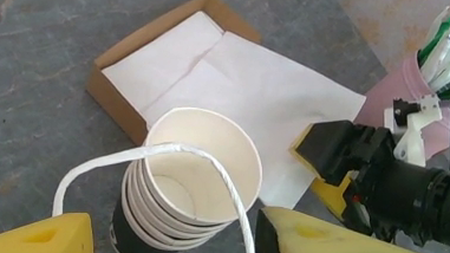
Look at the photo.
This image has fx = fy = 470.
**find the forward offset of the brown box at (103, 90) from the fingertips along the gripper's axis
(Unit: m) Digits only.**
0.374

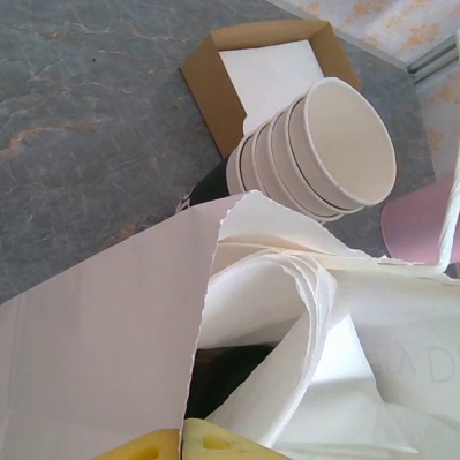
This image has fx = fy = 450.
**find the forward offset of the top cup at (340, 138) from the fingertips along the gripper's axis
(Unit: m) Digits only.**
0.268

